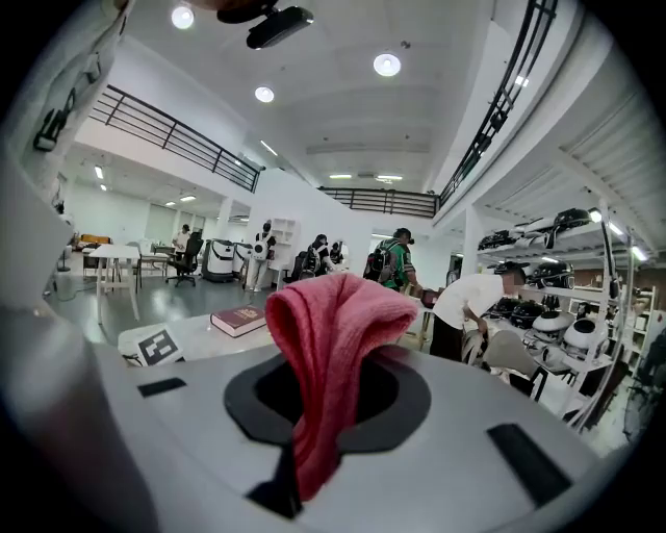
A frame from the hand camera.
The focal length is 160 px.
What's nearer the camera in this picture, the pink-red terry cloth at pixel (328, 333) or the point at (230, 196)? the pink-red terry cloth at pixel (328, 333)
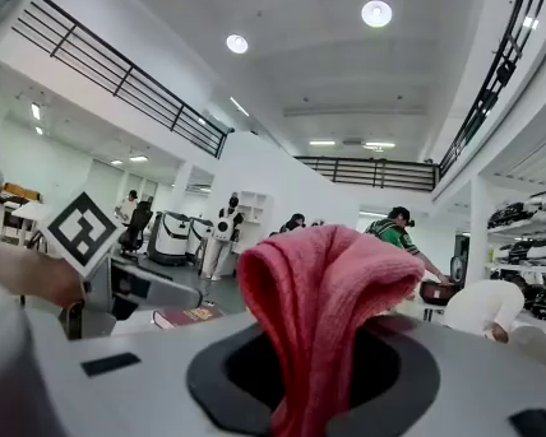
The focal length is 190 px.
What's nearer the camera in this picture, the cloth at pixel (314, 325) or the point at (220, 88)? the cloth at pixel (314, 325)
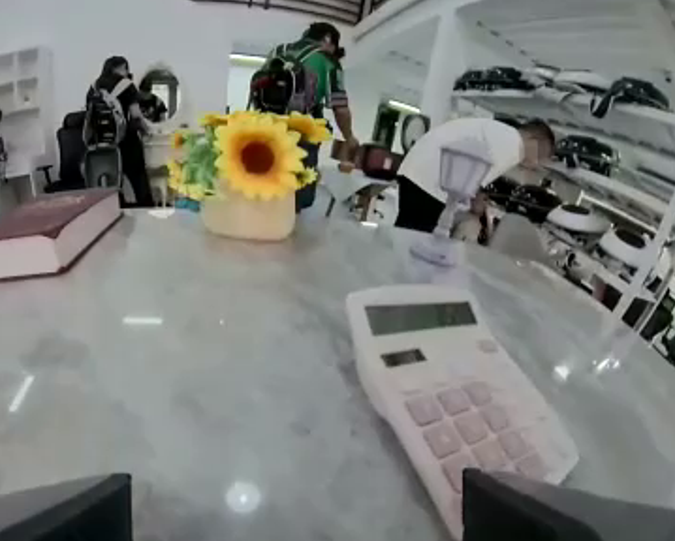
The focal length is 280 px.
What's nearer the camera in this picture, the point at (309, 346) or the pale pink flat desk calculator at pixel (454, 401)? the pale pink flat desk calculator at pixel (454, 401)
